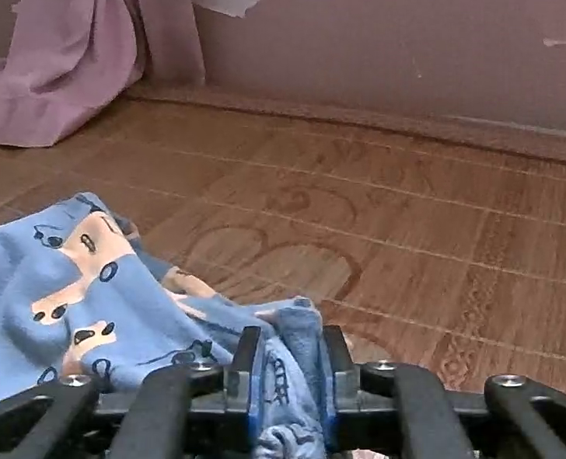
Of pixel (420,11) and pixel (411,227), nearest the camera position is pixel (411,227).
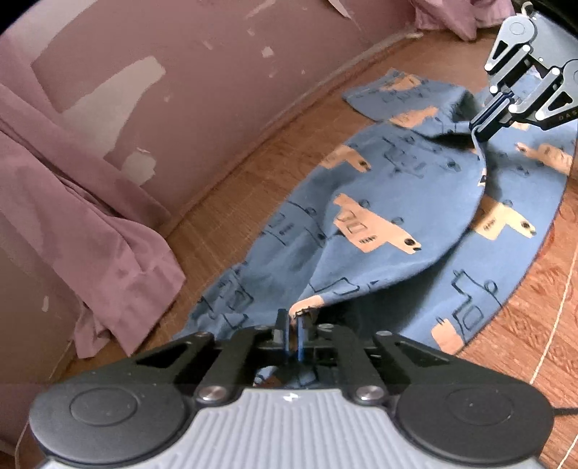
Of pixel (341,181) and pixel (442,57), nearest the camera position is pixel (341,181).
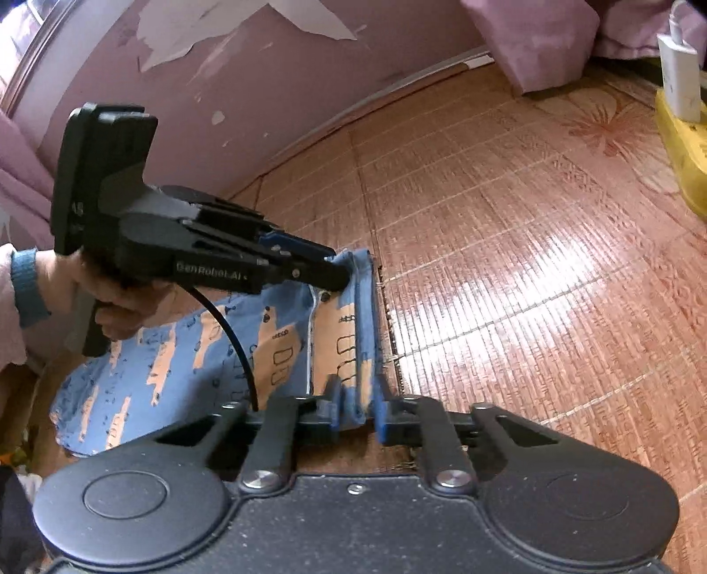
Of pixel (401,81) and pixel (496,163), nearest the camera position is pixel (496,163).
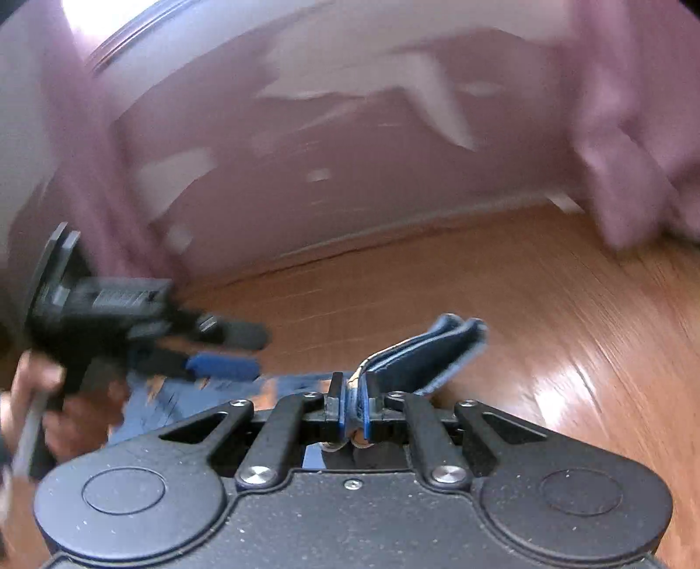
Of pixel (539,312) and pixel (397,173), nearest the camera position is pixel (539,312).
